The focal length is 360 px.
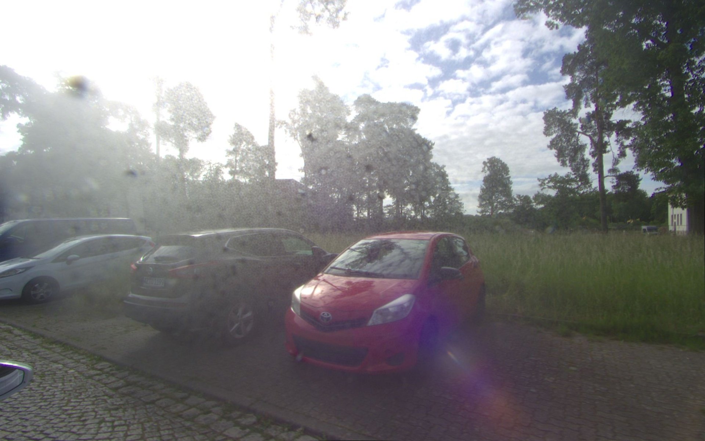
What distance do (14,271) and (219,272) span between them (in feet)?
21.5

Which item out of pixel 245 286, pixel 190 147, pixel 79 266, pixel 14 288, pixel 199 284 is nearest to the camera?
pixel 199 284

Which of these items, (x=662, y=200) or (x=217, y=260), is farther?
(x=662, y=200)

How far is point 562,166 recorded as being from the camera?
41084mm

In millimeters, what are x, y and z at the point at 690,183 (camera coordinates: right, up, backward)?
(20684, 2580, -22115)

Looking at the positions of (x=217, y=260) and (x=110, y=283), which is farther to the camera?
(x=110, y=283)

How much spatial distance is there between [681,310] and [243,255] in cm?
660

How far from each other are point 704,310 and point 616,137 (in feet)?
133

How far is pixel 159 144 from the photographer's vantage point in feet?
29.7

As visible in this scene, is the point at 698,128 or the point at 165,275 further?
the point at 698,128

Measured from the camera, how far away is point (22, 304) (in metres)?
7.92

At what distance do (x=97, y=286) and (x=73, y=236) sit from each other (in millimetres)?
2553

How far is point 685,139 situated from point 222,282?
2750 cm

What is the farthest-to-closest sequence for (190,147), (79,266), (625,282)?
(190,147), (79,266), (625,282)

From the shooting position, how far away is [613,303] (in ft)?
19.1

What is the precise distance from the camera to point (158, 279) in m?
4.92

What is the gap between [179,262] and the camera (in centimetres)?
468

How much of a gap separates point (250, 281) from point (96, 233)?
7.31 metres

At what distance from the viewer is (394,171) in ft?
178

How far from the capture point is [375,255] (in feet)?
19.1

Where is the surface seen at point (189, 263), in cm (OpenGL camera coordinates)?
(-211, -45, -466)

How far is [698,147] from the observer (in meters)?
19.6

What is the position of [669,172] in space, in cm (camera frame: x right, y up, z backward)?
(2132, 353, -2423)
